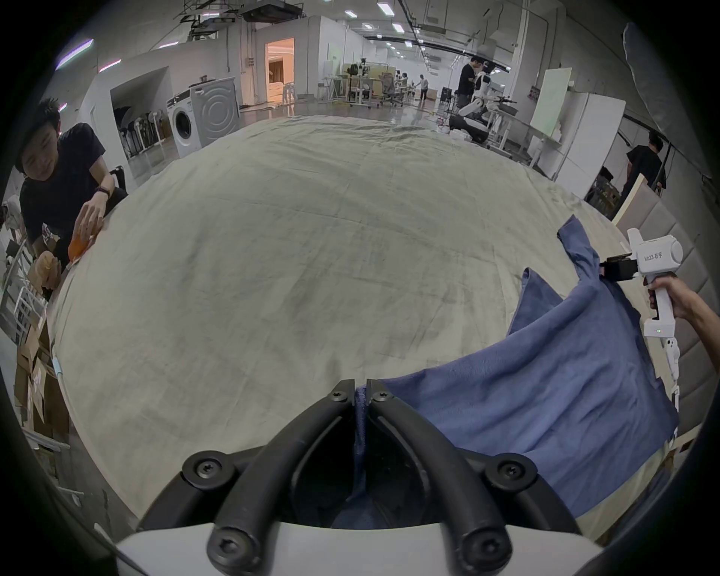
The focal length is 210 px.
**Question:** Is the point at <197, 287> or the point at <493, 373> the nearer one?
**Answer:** The point at <493, 373>.

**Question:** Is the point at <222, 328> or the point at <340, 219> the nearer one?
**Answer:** The point at <222, 328>.

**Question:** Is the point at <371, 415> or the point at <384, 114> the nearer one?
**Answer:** The point at <371, 415>.

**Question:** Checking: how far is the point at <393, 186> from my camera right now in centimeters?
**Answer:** Approx. 31.4 centimetres.

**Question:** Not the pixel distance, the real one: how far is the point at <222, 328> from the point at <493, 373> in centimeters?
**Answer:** Approx. 22.4 centimetres.

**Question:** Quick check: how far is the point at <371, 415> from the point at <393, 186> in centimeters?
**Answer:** Approx. 32.2 centimetres.

